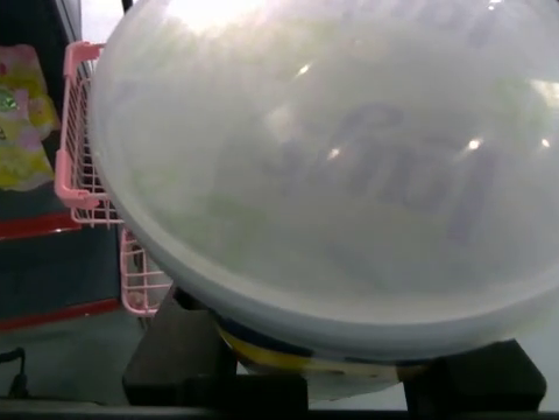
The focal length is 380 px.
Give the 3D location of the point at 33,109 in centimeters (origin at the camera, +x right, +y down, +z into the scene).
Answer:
(-45.0, -18.4, 69.1)

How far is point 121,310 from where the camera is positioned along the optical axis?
1.090m

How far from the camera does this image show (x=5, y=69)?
2.068 feet

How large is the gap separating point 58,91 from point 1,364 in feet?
2.452

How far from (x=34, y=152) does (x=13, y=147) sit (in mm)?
31

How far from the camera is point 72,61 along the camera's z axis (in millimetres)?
608

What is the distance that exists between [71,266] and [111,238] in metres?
0.125

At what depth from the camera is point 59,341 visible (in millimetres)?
1034

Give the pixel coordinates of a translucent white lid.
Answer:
(362, 175)

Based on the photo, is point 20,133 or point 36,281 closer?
point 20,133

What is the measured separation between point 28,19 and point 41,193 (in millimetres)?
298

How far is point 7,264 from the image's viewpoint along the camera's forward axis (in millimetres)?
1017

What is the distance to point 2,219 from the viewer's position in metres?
0.682

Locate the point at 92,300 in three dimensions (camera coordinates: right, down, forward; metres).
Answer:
(-0.507, 0.245, 1.029)

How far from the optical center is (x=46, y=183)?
0.722 m

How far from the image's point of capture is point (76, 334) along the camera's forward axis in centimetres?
104.9

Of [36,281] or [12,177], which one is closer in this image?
[12,177]
